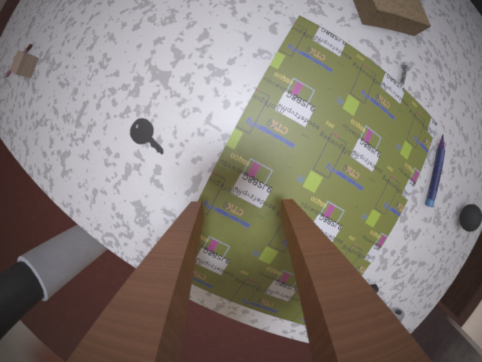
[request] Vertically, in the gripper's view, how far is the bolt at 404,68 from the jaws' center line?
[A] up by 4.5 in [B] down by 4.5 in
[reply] A
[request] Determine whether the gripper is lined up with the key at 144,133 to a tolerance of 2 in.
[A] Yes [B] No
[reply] B
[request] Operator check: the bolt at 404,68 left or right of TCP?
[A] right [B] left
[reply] A
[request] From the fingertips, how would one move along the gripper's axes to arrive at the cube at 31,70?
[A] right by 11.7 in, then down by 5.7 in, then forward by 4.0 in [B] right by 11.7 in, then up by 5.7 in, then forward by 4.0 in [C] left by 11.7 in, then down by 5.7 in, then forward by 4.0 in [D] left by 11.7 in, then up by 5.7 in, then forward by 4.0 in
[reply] D
